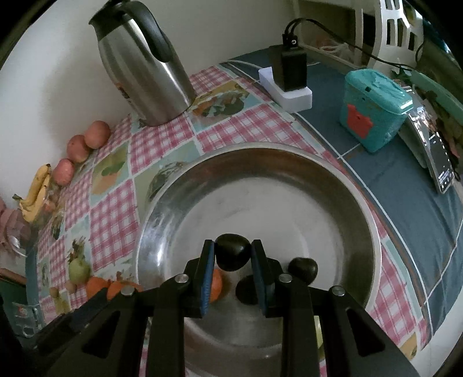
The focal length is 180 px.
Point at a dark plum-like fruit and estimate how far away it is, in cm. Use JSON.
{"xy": [233, 257], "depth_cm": 10.9}
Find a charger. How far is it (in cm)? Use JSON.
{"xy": [289, 84], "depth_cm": 19.3}
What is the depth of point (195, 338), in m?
0.129
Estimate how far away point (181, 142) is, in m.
0.248
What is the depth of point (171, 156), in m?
0.243
